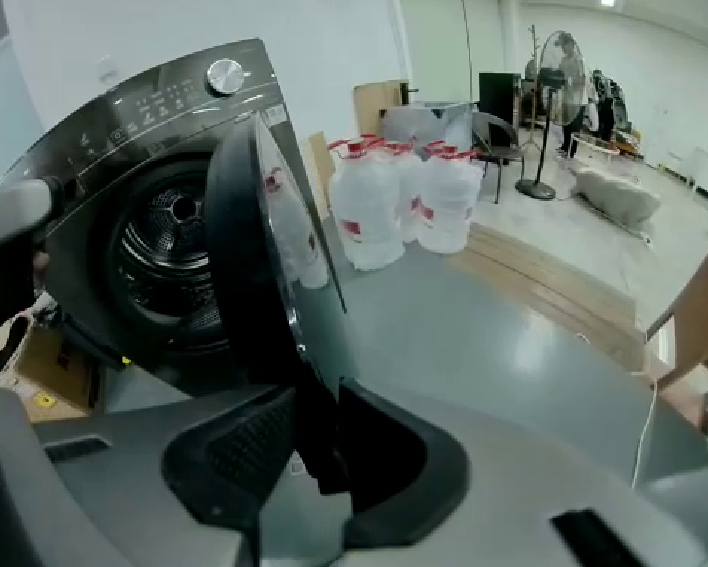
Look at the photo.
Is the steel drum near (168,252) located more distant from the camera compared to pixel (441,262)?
No.

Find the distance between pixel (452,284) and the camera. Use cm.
It's 93.0 centimeters away.

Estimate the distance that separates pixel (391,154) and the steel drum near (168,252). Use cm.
Roughly 99.9 centimeters in a straight line.

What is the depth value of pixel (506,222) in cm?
159.8 centimeters or so.

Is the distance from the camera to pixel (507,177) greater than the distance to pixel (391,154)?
Yes.

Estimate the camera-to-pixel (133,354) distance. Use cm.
I'd say 37.2 centimeters.

